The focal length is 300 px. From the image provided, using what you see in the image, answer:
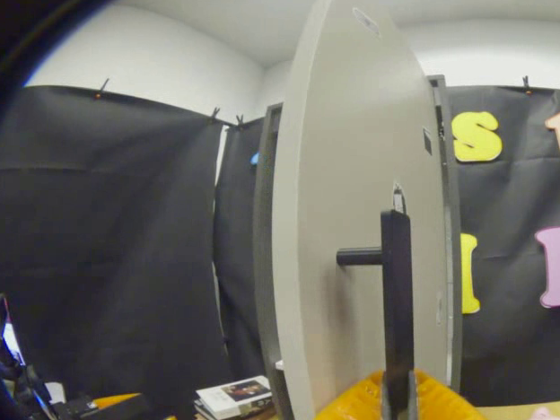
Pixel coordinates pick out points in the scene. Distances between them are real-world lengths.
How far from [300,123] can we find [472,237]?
30.62 inches

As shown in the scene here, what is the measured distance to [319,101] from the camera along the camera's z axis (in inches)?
5.54

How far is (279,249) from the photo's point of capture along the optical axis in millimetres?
121

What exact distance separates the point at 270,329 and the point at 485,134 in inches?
34.00

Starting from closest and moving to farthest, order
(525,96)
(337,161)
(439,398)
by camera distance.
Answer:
(439,398), (337,161), (525,96)

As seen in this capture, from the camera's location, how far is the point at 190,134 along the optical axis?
675 millimetres

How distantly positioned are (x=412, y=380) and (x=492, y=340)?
0.749 meters

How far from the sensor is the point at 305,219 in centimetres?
12.2

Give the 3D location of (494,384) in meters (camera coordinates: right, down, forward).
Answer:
(0.570, 0.565, 0.499)

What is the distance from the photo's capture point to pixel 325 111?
0.473 ft

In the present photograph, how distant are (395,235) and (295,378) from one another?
0.275ft

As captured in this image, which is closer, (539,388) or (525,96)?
(539,388)

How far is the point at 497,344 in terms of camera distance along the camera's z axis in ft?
1.761

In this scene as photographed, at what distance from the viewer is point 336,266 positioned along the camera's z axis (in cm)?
13.2

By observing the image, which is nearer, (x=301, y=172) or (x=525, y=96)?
(x=301, y=172)

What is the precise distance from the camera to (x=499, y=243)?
2.040ft

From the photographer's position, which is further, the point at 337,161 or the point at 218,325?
the point at 218,325

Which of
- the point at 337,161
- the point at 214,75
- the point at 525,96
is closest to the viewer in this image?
the point at 337,161

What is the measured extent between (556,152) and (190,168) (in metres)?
1.021

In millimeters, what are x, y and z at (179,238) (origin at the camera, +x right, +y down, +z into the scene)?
(-249, 63, 674)

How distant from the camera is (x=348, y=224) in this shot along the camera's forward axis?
0.478 feet

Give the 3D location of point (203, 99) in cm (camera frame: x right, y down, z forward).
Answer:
(-43.5, -62.2, 132.2)

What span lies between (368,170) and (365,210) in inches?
1.22
